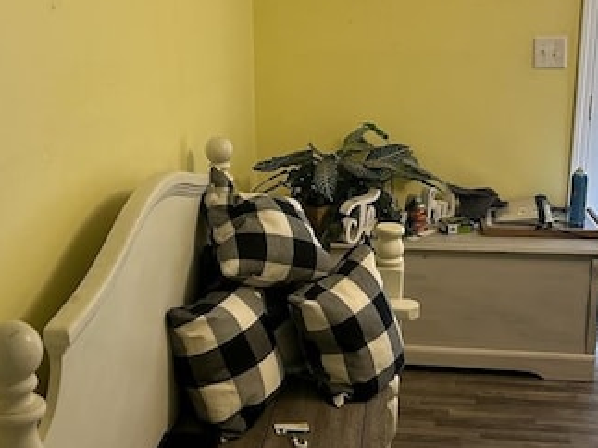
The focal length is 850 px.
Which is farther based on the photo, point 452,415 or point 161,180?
point 452,415

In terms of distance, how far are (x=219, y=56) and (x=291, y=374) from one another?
1169mm

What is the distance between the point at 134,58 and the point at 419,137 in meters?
1.70

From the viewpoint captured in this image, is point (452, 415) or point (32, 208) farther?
point (452, 415)

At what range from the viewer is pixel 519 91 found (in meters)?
3.28

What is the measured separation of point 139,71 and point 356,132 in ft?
4.81

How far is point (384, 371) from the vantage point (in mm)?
2009

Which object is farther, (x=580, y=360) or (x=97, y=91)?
(x=580, y=360)

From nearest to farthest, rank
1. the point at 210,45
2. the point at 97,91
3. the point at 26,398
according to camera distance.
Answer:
1. the point at 26,398
2. the point at 97,91
3. the point at 210,45

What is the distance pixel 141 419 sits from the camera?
5.40 feet

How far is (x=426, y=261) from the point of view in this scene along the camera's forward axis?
10.2 ft

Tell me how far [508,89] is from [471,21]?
0.98 feet

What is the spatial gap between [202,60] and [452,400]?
4.81ft

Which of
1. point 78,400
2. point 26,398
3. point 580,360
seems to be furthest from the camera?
point 580,360

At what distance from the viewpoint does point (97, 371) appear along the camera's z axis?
4.62ft

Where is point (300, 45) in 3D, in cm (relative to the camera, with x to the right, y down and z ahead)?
(1, -70, 332)

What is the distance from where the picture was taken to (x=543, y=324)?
123 inches

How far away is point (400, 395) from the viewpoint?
3051 millimetres

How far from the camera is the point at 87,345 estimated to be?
1.35 m

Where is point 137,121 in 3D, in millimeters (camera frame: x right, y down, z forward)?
(-372, -237, 1938)

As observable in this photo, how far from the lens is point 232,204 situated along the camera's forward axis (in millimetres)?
2040

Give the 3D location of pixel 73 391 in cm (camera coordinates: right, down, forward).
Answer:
(-35, 26, 131)

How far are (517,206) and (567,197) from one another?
22 centimetres
